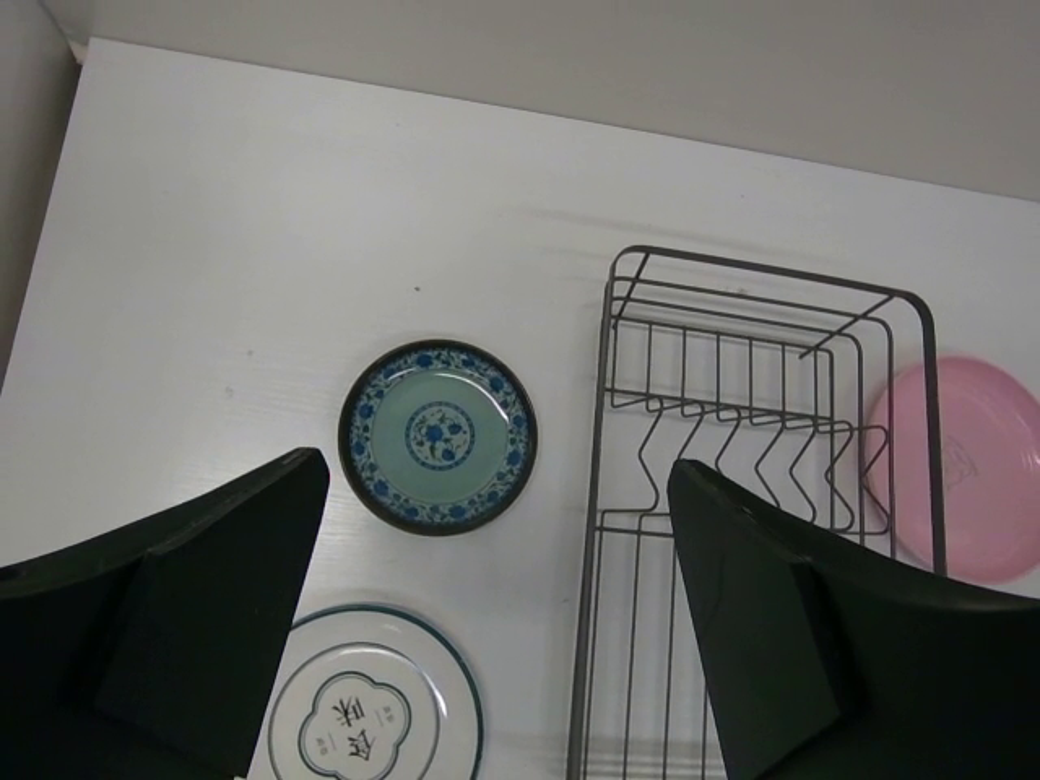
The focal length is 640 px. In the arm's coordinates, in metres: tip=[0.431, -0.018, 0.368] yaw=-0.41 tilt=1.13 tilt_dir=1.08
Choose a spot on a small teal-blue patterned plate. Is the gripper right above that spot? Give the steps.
Small teal-blue patterned plate: at (439, 431)
Where the gripper would land: (430, 526)
Offset right in the picture ≈ 0.004 m
Offset up in the picture ≈ 0.074 m
Picture right, in the arm's axes = (cos(yaw), sin(yaw)) = (cos(-0.41), sin(-0.41)) = (0.917, -0.399)
Picture up, in the arm's axes = (-sin(yaw), cos(yaw)) = (0.399, 0.917)
Move = offset right · picture right + offset up · picture up = 0.004 · (0.917, -0.399) + 0.074 · (0.399, 0.917) = (0.033, 0.066) m
Target = tip + move = (0.431, -0.018) + (0.033, 0.066) = (0.464, 0.048) m
Length of the move = √(0.033² + 0.066²) = 0.074 m
Lined up (within 0.02 m)? 0.074 ≥ 0.02, so no
